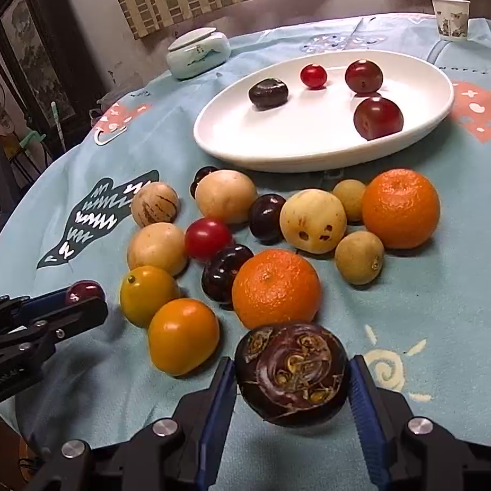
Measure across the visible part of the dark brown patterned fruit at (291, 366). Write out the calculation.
Physical span: about 3.7 cm
Edge pixels: (288, 323), (296, 426)
Span in pixels = sqrt((296 - 288)^2 + (426 - 323)^2) = 103 px
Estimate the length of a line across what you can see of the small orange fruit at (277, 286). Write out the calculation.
Physical span: about 4.4 cm
Edge pixels: (231, 292), (319, 282)
Span in pixels = sqrt((319 - 231)^2 + (292 - 282)^2) = 89 px
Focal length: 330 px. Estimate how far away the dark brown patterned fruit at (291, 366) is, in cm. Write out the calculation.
Distance from the camera = focal length * physical span / span in pixels = 330 * 3.7 / 103 = 11.9 cm
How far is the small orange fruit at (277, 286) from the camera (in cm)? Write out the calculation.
Distance from the camera = focal length * physical span / span in pixels = 330 * 4.4 / 89 = 16.3 cm
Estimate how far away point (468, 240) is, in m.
0.177
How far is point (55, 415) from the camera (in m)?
0.161
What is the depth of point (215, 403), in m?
0.087
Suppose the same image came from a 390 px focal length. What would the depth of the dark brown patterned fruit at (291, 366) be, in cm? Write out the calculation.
Distance from the camera = focal length * physical span / span in pixels = 390 * 3.7 / 103 = 14.0 cm
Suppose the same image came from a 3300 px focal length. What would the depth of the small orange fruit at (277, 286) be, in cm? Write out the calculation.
Distance from the camera = focal length * physical span / span in pixels = 3300 * 4.4 / 89 = 163.1 cm
